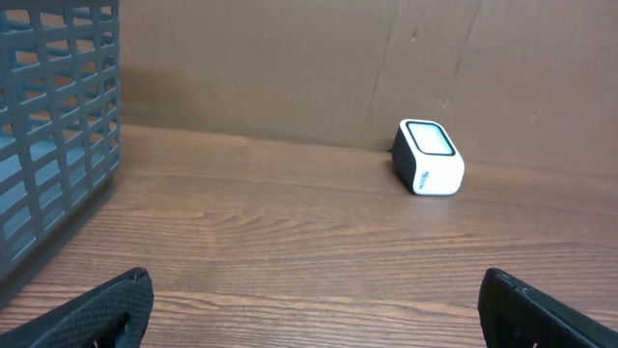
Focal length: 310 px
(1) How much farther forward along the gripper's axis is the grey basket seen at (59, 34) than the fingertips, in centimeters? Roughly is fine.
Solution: Still 19 cm.
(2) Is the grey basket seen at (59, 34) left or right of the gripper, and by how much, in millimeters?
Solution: For the grey basket seen at (59, 34): 192 mm left.
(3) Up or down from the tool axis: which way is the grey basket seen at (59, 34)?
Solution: In the tool frame, pointing straight at the grey basket seen at (59, 34) requires the gripper to move up.
